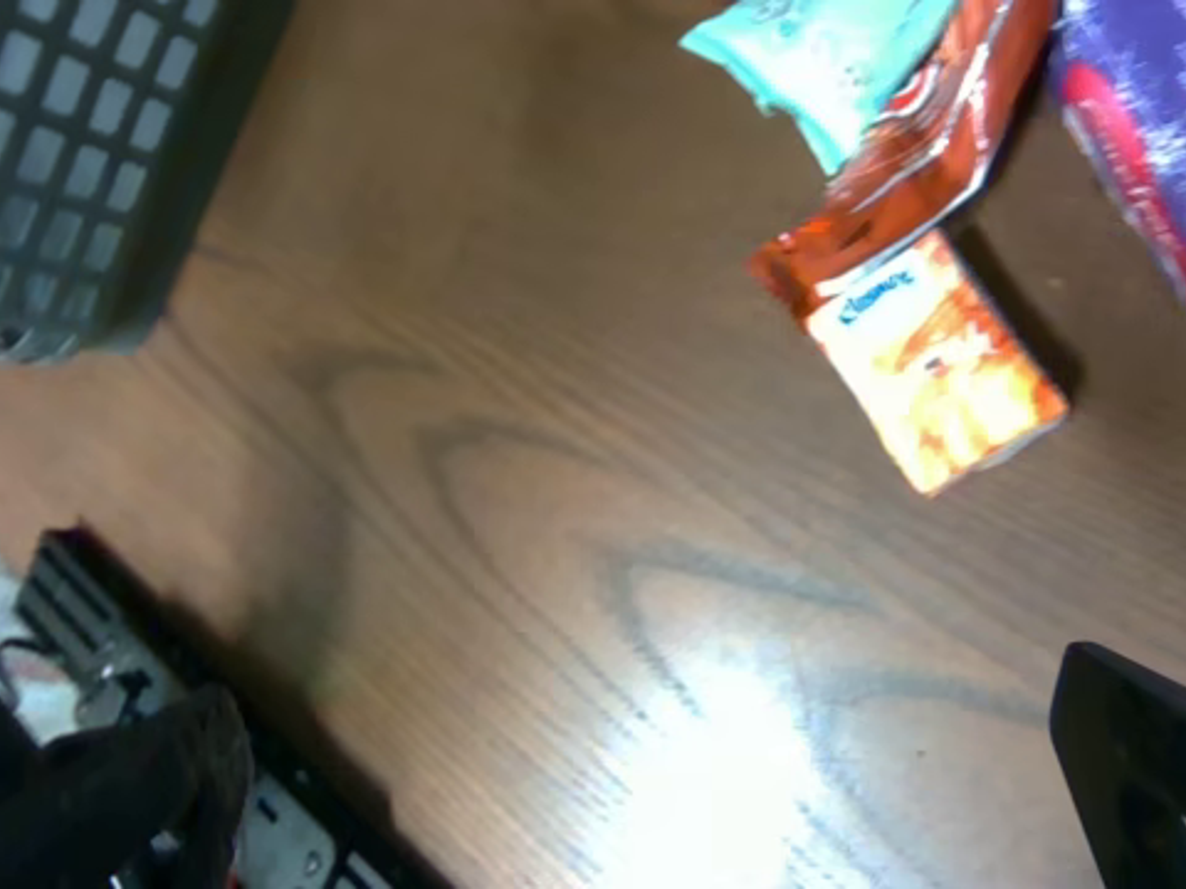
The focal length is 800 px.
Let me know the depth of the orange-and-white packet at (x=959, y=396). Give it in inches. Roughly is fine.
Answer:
10
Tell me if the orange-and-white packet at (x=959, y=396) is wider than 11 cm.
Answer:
No.
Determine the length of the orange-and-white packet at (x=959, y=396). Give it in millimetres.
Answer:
78
